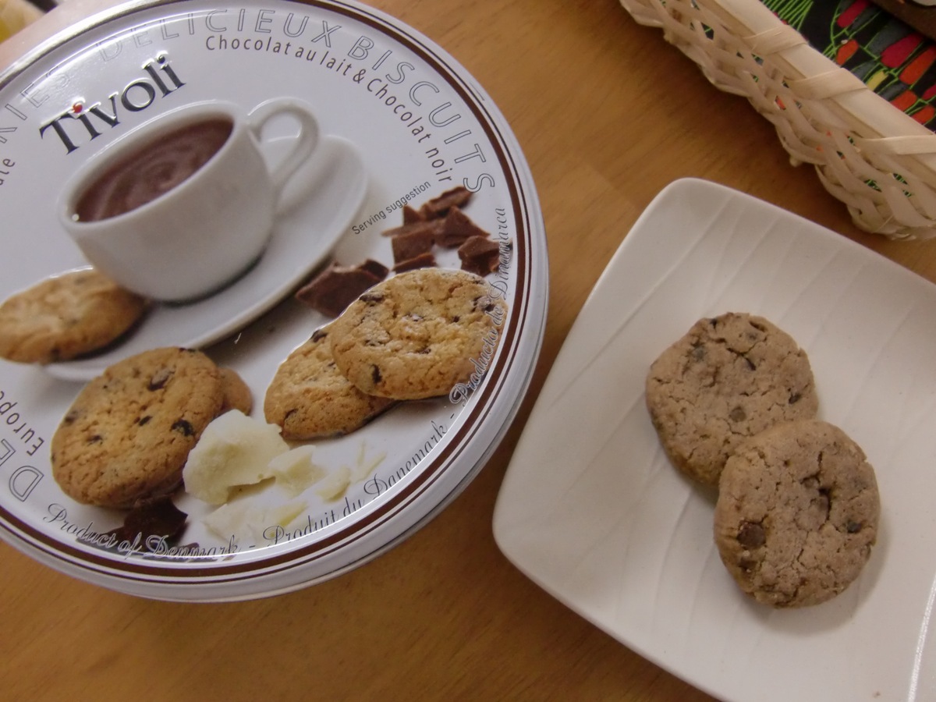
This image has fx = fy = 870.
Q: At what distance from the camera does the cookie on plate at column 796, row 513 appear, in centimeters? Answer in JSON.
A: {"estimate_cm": 24.8}
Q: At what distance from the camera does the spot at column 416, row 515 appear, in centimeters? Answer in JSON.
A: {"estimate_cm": 22.3}
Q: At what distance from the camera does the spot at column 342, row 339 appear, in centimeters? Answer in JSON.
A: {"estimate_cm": 23.6}
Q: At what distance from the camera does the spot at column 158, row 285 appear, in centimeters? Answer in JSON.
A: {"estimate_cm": 24.3}
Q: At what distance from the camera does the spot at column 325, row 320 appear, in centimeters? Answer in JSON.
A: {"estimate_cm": 24.3}
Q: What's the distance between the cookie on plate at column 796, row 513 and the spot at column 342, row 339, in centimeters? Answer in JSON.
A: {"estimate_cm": 13.8}
